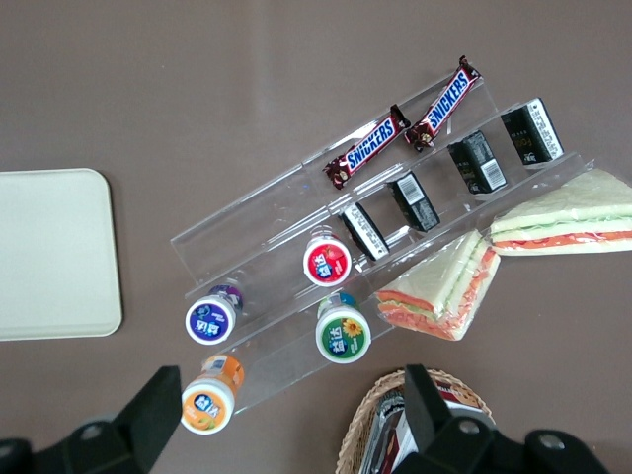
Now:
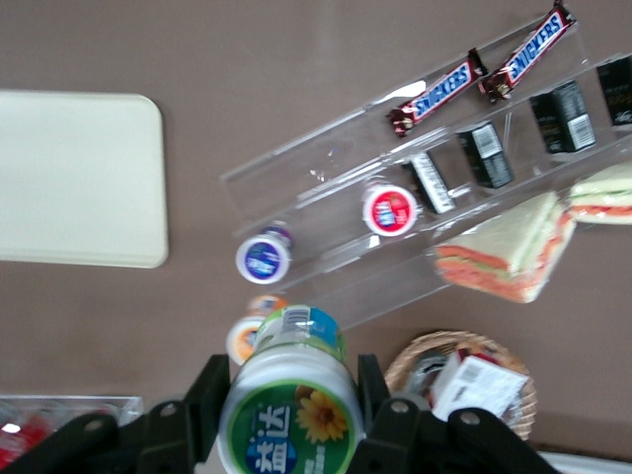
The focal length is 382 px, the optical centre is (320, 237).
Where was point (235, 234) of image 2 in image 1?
[188, 295]
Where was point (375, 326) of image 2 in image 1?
[336, 372]
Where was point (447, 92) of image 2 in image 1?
[376, 145]
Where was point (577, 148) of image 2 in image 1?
[492, 189]
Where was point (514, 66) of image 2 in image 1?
[433, 118]
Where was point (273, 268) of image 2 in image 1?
[218, 328]
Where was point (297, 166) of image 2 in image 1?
[245, 223]
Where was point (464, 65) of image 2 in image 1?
[388, 120]
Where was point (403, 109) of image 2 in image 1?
[338, 162]
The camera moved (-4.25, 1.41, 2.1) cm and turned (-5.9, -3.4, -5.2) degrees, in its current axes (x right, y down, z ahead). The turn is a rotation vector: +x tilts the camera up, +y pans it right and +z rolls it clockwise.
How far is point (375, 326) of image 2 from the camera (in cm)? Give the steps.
Match in image 1: (336, 372)
Lens distortion: small
Corrected for the turn = (336, 372) rotated by (5.9, 3.4, 5.2) degrees = (348, 331)
Disparity in x = 348 - 375 = -27 px
Pixels from centre = 348 - 320 = 28 px
Depth = (focal length * move right - pixels from centre * move ahead) / disparity = (382 * (-4.25) - 28 * 2.1) / (-27) = (-1623.5 - 58.8) / (-27) = -1682.3 / (-27) = 62.3 cm
